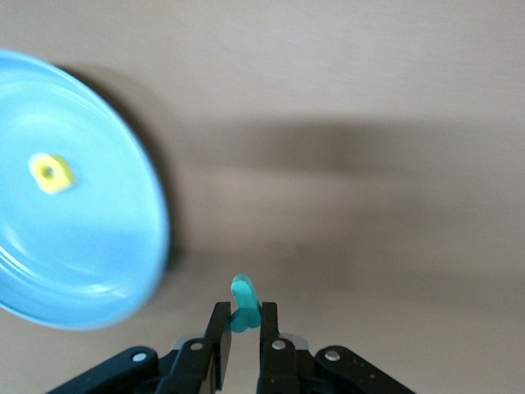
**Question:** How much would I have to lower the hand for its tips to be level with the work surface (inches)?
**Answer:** 2.6 inches

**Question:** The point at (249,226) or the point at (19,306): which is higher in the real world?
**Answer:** the point at (19,306)

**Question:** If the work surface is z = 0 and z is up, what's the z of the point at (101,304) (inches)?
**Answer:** 0.6 inches

